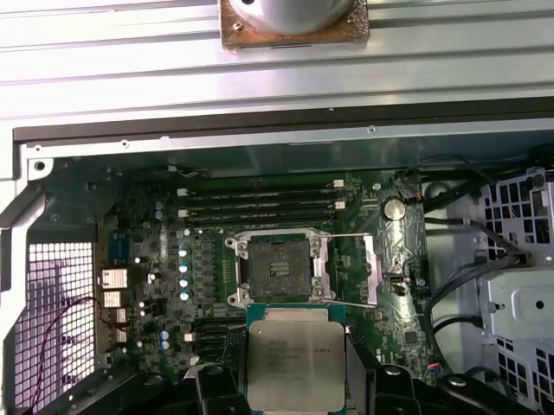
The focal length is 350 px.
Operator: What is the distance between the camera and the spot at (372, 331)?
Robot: It's about 12.8 inches away.
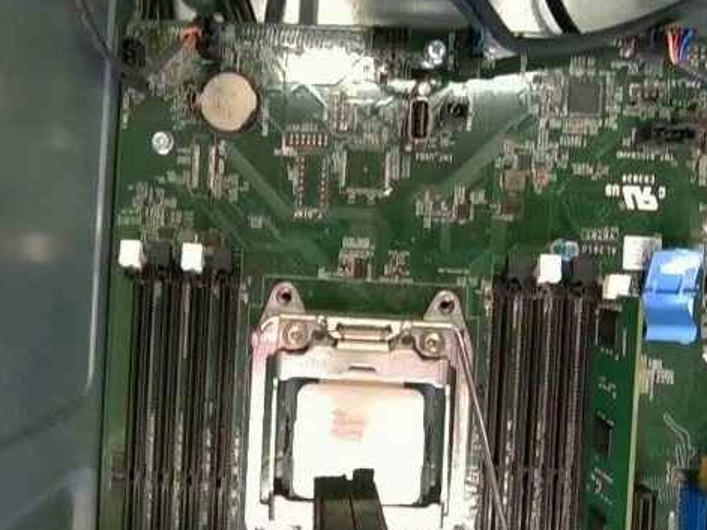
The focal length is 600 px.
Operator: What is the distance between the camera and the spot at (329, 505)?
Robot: It's about 5.4 inches away.
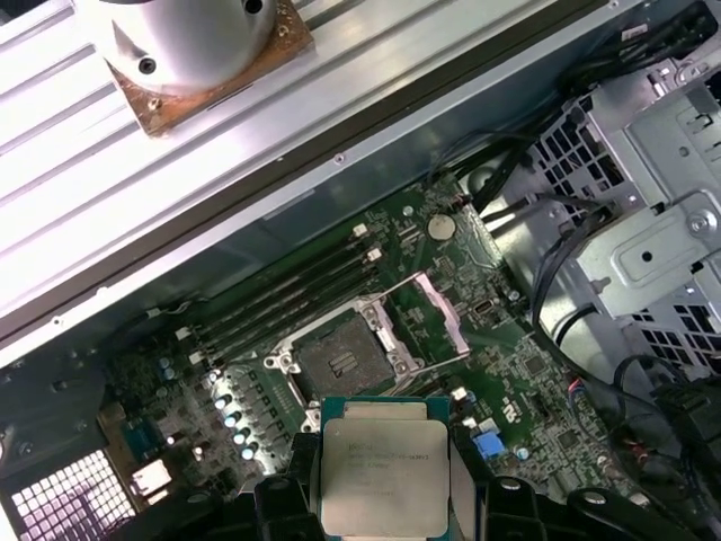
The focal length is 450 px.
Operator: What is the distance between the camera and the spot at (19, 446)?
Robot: It's about 8.6 inches away.
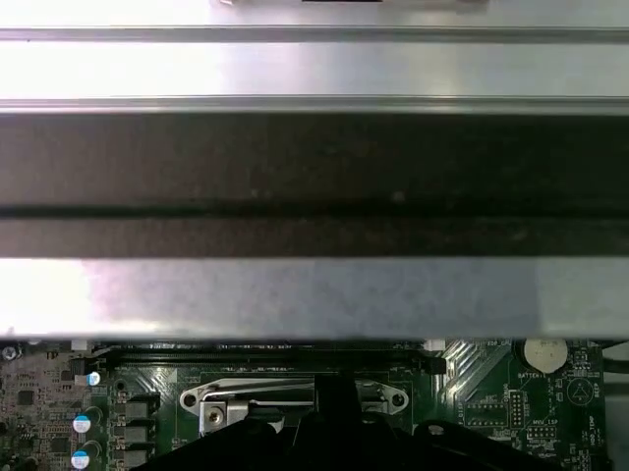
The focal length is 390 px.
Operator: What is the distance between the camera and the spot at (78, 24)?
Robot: It's about 8.1 inches away.
